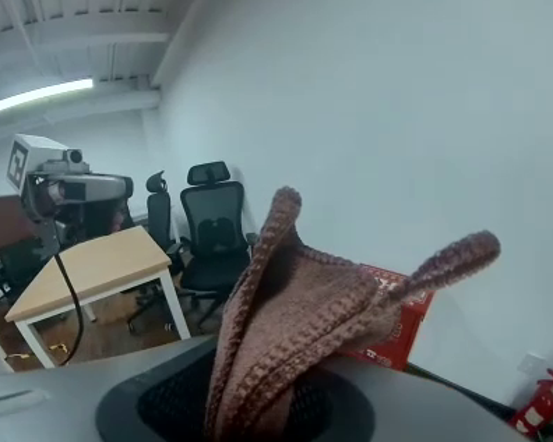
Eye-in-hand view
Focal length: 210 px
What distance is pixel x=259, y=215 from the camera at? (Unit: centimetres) About 139.3 centimetres from the camera.
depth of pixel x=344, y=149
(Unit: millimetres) Looks like 895 millimetres.
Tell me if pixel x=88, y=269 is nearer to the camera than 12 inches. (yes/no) no
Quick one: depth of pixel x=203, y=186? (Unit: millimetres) The depth is 1385 millimetres.
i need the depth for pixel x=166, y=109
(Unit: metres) I'd say 2.099 metres.
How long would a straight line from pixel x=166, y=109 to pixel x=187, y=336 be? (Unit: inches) They're about 94.2 inches apart.
